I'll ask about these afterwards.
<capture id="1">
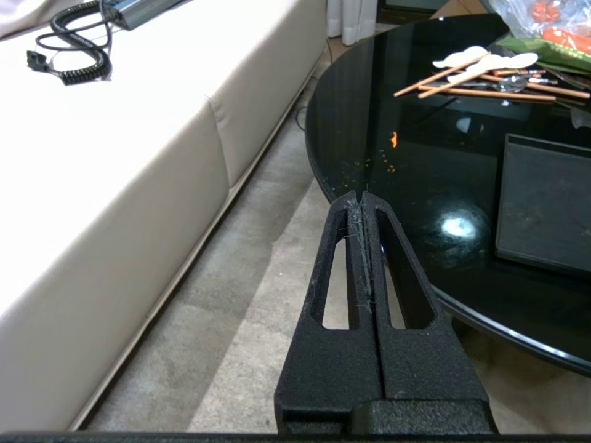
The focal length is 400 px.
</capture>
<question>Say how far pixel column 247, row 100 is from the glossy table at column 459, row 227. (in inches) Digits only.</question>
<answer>27.5</answer>
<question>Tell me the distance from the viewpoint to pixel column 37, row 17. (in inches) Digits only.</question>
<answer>44.1</answer>
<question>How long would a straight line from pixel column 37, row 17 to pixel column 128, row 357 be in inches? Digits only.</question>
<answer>36.3</answer>
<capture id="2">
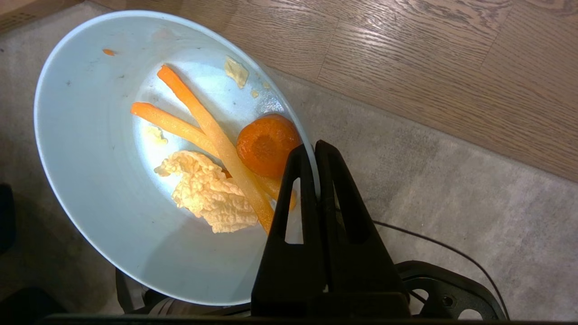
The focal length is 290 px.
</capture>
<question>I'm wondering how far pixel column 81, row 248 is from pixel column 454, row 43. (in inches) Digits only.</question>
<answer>45.9</answer>
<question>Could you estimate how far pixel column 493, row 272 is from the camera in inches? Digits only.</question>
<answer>28.3</answer>
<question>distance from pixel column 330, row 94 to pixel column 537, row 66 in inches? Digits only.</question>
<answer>16.5</answer>
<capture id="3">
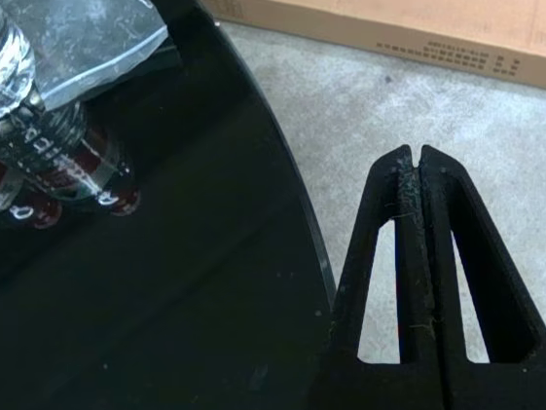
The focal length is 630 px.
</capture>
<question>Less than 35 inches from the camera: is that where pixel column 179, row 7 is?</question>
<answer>yes</answer>
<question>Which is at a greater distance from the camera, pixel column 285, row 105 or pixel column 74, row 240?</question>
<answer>pixel column 285, row 105</answer>
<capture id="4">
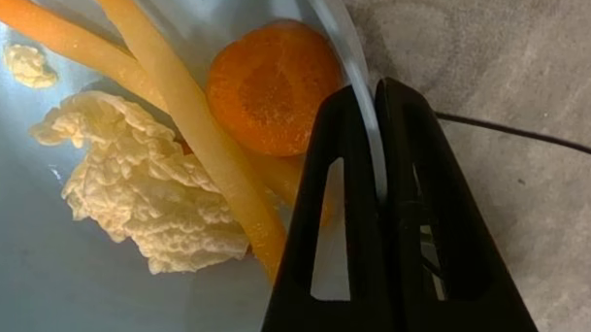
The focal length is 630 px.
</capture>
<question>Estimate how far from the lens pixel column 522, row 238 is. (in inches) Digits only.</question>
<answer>33.2</answer>
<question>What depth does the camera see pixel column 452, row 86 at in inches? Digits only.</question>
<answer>26.6</answer>
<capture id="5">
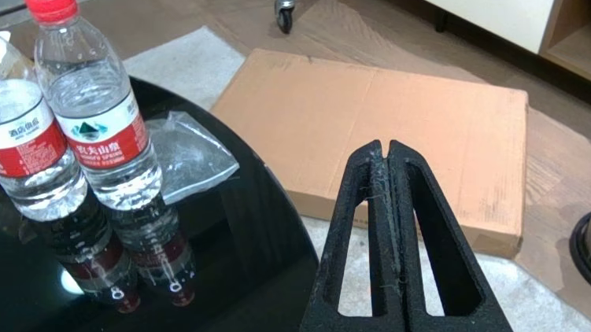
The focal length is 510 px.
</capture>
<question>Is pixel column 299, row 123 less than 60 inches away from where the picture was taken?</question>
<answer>yes</answer>
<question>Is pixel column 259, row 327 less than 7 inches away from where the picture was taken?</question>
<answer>no</answer>
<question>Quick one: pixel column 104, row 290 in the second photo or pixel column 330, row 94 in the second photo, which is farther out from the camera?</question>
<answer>pixel column 104, row 290 in the second photo</answer>
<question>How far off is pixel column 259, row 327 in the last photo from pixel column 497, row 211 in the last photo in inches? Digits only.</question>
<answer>27.3</answer>
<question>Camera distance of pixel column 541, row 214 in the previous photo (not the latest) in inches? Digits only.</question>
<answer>31.9</answer>
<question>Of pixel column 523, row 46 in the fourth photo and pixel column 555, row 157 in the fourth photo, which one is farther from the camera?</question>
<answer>pixel column 555, row 157 in the fourth photo</answer>
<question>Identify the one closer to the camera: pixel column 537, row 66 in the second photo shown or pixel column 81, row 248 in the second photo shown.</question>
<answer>pixel column 537, row 66 in the second photo shown</answer>
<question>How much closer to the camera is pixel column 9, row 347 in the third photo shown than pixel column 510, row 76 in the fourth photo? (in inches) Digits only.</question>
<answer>13.9</answer>
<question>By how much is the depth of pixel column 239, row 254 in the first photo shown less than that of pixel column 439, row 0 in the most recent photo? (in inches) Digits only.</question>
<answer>13.2</answer>
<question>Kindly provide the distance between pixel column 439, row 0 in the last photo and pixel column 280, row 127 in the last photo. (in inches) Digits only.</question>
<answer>25.3</answer>
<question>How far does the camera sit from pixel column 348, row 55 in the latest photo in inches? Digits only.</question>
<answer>60.0</answer>
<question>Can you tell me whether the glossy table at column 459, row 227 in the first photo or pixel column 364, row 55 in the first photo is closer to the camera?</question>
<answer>glossy table at column 459, row 227 in the first photo</answer>
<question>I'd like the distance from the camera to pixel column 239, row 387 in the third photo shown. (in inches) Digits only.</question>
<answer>11.6</answer>
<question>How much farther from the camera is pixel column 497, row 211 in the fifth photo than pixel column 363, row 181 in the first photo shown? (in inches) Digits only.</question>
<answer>14.7</answer>
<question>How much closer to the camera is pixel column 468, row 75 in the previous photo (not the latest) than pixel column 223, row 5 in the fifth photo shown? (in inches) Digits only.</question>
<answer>44.8</answer>
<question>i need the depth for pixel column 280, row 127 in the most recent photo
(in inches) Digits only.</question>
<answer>45.7</answer>
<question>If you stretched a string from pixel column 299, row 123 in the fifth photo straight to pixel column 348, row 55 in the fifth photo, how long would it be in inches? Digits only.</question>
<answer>17.7</answer>
